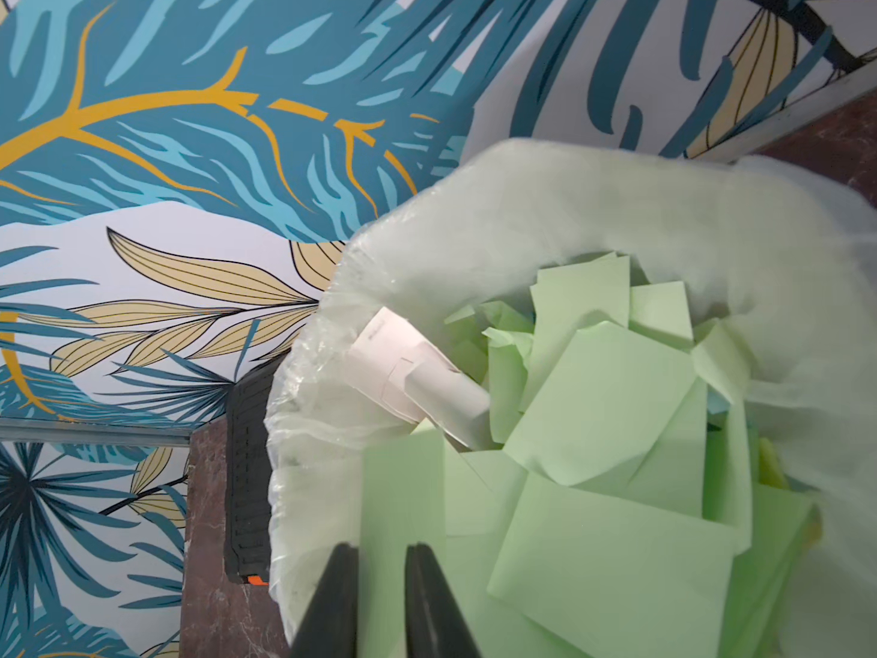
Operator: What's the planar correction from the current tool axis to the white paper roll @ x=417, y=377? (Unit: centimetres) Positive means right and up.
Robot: 1.9, -2.9
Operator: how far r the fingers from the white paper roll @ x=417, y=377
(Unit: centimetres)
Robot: 12.8
